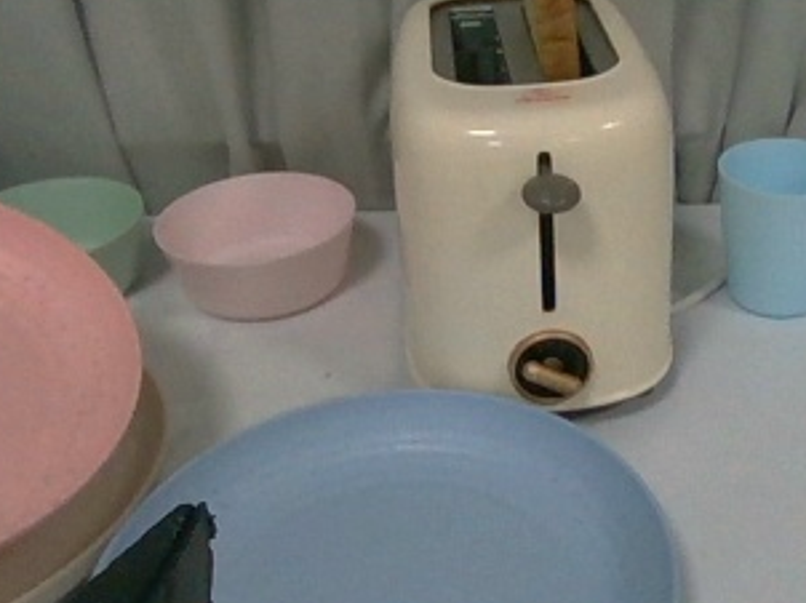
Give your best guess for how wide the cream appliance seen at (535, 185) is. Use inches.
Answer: 4.9 in
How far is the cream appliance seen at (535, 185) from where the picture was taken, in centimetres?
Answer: 44.0 cm
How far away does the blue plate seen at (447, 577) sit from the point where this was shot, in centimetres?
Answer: 43.1 cm
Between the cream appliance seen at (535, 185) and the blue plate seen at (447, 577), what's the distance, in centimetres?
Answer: 16.4 cm
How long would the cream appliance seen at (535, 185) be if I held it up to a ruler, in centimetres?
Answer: 17.9 cm
